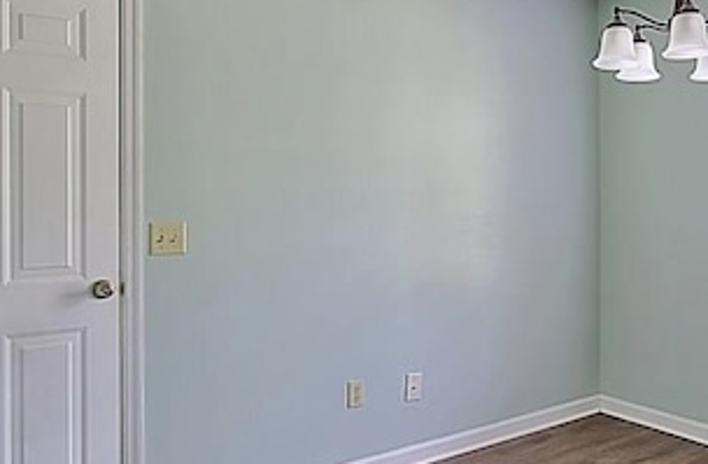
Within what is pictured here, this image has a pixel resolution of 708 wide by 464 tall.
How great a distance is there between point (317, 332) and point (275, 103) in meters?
0.99

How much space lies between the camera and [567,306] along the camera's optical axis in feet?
12.9

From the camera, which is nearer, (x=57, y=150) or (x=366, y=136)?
(x=57, y=150)

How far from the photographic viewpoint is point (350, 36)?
10.4 ft

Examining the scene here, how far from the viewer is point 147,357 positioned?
280 cm

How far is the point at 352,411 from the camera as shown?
10.6 ft

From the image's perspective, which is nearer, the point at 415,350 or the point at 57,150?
the point at 57,150

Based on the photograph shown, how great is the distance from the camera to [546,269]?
385 cm

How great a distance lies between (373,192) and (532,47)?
1293mm

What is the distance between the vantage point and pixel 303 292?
123 inches

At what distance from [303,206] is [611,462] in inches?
74.7

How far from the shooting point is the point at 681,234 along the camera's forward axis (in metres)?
3.50

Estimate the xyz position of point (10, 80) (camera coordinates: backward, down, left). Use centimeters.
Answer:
(-256, -50, 109)

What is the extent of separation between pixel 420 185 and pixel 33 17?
1.67m

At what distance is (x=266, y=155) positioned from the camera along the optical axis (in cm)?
300

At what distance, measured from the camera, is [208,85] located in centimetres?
287

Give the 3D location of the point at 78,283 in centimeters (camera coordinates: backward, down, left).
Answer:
(-269, 17, 93)

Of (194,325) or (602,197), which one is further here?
(602,197)

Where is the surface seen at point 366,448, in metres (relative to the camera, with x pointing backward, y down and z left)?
(-3.29, 0.99, -0.08)

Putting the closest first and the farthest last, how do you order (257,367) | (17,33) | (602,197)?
(17,33) < (257,367) < (602,197)

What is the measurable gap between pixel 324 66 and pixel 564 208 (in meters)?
1.65

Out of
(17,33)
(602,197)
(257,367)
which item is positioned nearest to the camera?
(17,33)

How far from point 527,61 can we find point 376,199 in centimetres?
123
